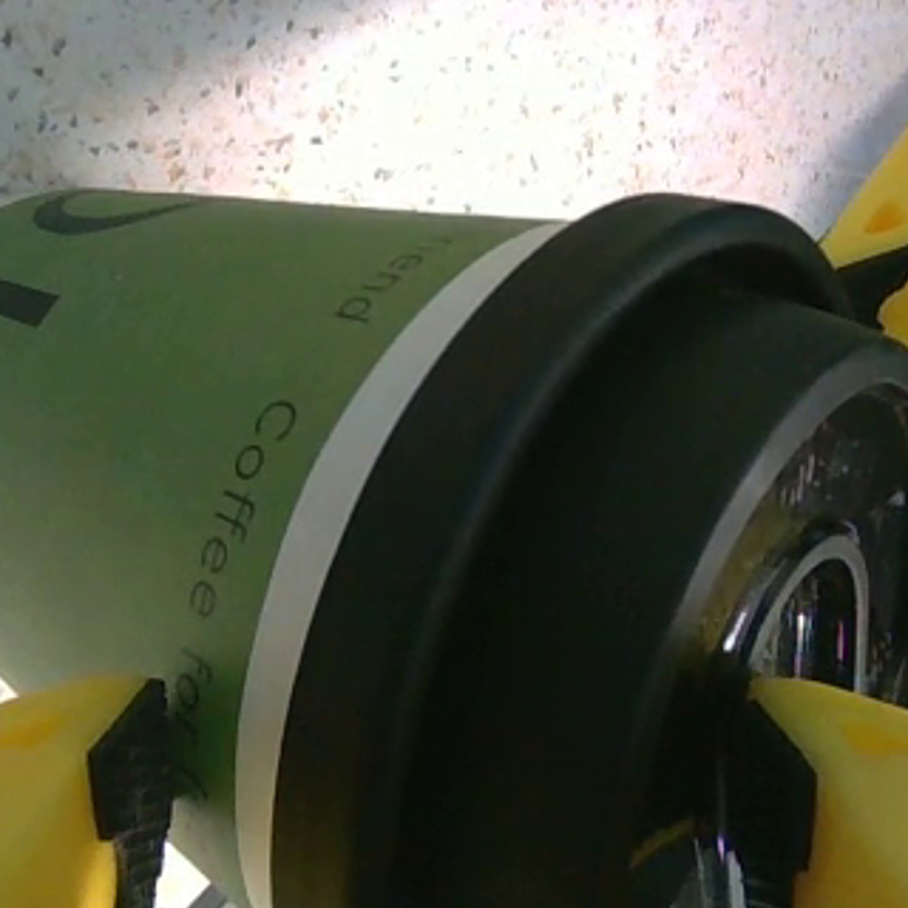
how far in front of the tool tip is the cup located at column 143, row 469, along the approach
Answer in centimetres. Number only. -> 1.5
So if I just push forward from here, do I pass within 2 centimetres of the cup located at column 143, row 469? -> no
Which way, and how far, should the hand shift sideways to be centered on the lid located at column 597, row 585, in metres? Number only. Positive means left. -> -0.011
